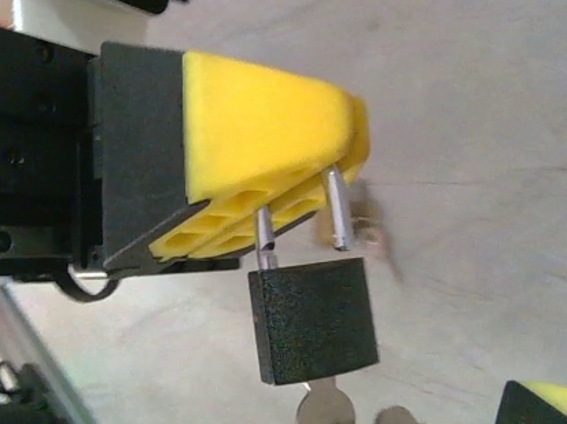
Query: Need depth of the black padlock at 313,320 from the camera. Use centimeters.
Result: 13.3cm
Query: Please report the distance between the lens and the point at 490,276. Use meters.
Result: 0.250m
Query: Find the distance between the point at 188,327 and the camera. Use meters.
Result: 0.391m
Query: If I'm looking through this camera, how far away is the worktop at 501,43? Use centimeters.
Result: 27.6cm
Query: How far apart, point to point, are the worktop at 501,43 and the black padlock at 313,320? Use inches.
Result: 8.1in
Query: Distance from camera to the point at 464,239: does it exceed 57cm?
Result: no
